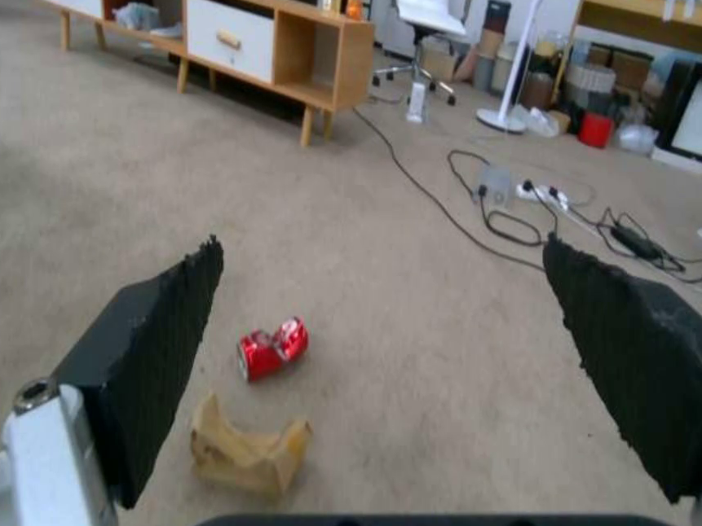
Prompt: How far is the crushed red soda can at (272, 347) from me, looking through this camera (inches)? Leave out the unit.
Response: 27.2

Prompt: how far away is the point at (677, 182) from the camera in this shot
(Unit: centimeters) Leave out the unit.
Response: 232.1

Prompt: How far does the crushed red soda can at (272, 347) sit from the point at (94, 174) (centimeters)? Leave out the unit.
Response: 79.3

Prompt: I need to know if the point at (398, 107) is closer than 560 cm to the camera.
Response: yes

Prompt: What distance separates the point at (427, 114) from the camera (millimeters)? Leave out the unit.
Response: 2414

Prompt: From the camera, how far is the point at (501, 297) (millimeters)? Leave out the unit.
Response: 1044

